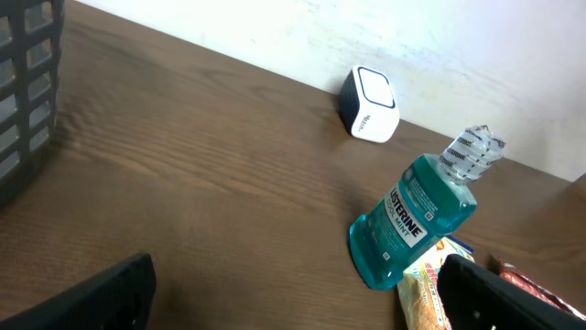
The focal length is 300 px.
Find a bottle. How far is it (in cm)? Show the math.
Pixel: (428, 204)
Endpoints: (400, 179), (453, 231)
Size in the image = √((453 - 400)² + (231 - 179)²) = 74 px
Physical size ≈ 6.1 cm
Depth = focal length · physical size / size in the image = 300 · 6.1 / 74 = 24.7 cm
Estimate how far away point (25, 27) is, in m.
0.15
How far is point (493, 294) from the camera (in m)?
0.07
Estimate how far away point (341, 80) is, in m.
0.62
